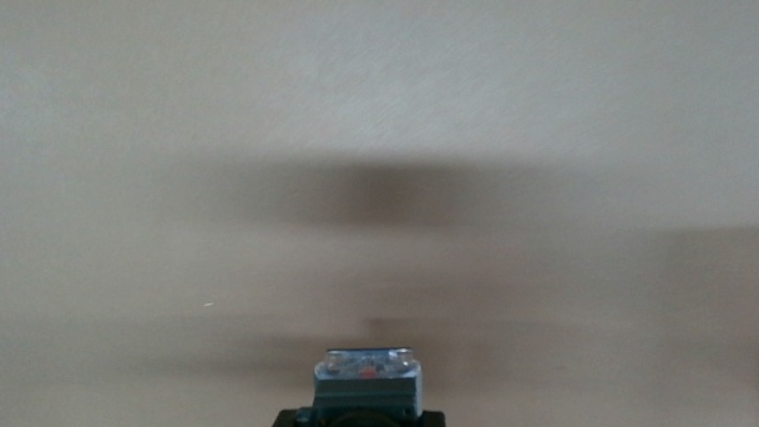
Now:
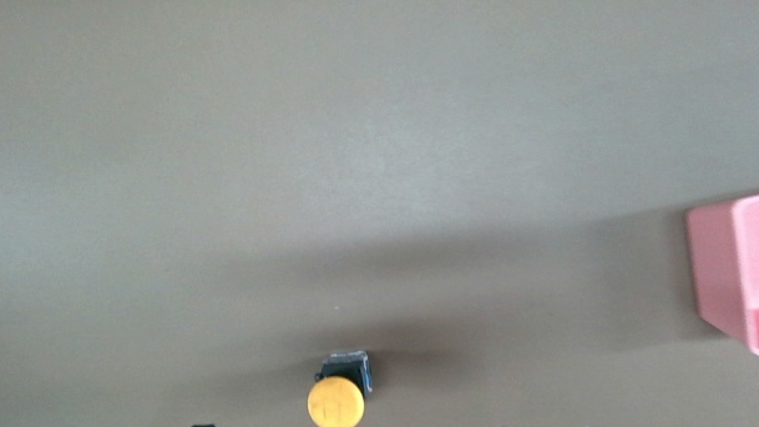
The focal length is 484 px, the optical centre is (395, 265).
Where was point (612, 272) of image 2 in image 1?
[675, 317]
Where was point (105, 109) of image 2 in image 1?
out of view
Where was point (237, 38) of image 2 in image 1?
out of view
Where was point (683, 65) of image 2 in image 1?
out of view
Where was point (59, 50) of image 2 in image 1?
out of view
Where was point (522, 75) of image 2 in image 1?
out of view
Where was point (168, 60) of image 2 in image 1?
out of view
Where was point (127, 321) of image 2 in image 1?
out of view
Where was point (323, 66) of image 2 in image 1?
out of view
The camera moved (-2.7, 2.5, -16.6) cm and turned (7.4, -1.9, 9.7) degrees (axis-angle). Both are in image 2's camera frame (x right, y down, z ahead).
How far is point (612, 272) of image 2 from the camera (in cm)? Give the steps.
Match in image 1: (675, 317)
Lens distortion: small
With the camera's turn undone = (675, 317) rotated by (-7.4, 1.9, -9.7) degrees = (712, 331)
Disparity in x = 712 - 612 = 100 px
Pixels from centre = 712 - 395 = 317 px
Depth = (focal length · move right - pixels from centre · move ahead) / disparity = (484 · (-2.7) - 317 · (-16.6)) / 100 = (-1306.8 - (-5262.2)) / 100 = 3955.4 / 100 = 39.6 cm
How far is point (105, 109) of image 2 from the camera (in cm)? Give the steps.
Match in image 1: out of view, so can't triangulate
Depth by eye ≈ 39.0 cm
